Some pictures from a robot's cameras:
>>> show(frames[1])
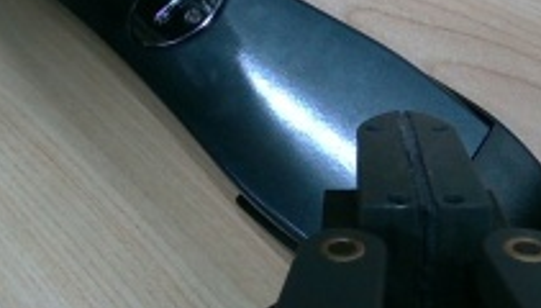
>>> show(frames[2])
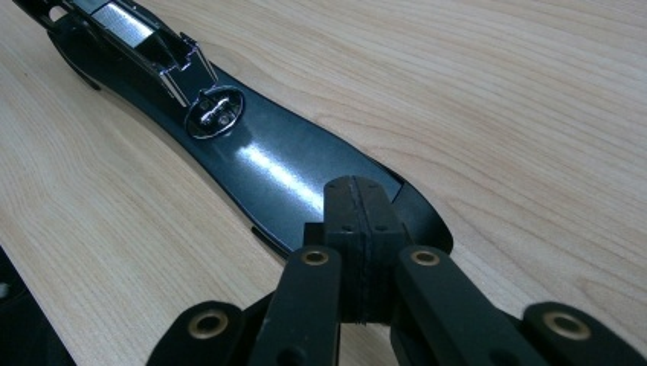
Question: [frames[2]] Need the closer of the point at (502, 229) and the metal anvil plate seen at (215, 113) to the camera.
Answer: The point at (502, 229)

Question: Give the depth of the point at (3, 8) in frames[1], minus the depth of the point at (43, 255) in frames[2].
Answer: 4.5 cm

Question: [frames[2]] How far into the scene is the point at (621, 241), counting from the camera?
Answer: Approx. 11.4 cm

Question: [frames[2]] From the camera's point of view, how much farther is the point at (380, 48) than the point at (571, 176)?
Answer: Approx. 4.3 cm

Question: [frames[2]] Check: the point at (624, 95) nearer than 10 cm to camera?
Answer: No

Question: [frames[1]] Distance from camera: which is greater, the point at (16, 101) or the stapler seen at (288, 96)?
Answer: The point at (16, 101)

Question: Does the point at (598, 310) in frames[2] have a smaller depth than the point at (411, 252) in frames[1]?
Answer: No

